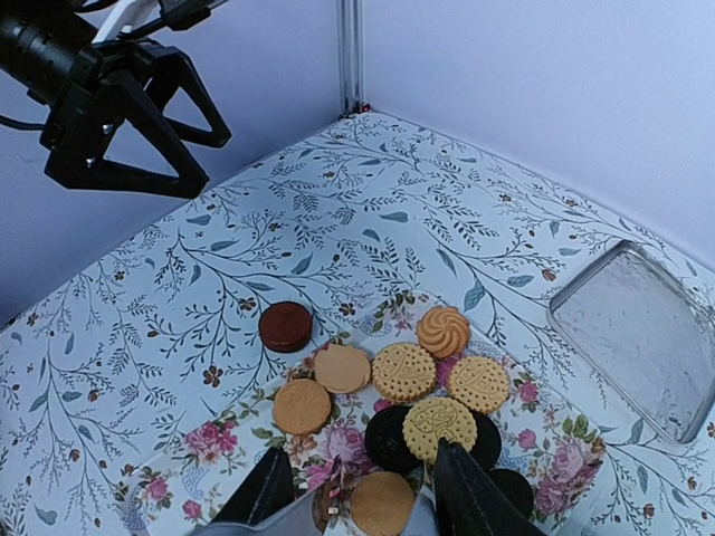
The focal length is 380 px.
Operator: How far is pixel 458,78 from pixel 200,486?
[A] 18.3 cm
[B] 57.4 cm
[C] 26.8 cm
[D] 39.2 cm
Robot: [B]
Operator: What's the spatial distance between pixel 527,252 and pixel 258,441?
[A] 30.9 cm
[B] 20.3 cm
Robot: [A]
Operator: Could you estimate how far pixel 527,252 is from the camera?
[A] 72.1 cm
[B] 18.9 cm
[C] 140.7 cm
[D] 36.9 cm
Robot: [D]
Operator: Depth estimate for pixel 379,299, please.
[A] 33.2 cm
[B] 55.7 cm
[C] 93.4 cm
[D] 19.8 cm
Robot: [A]
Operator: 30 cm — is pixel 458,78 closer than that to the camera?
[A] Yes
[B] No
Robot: [B]
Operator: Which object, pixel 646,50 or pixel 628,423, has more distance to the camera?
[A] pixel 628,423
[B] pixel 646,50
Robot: [B]
